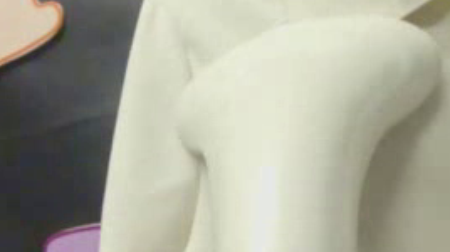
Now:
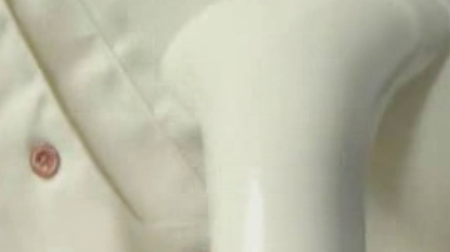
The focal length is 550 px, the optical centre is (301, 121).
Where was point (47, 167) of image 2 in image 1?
out of view
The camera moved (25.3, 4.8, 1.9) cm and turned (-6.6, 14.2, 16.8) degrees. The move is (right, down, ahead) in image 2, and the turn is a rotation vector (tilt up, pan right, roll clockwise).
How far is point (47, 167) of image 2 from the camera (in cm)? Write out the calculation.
Match in image 1: out of view, so can't triangulate
Estimated depth ≈ 20.1 cm
